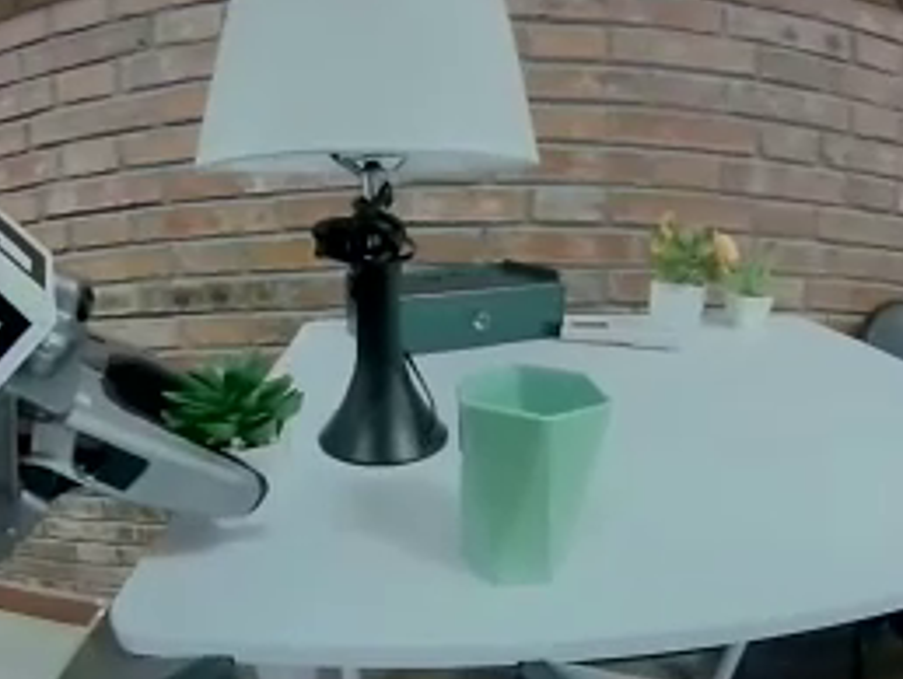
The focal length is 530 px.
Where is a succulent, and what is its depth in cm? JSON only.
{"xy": [232, 407], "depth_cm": 26.3}
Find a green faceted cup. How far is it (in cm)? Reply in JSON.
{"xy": [537, 425], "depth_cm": 20.1}
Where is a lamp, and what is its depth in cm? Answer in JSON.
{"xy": [365, 40], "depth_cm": 22.6}
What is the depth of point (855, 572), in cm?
22.4
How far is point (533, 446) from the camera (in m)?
0.206
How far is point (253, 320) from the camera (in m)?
0.830
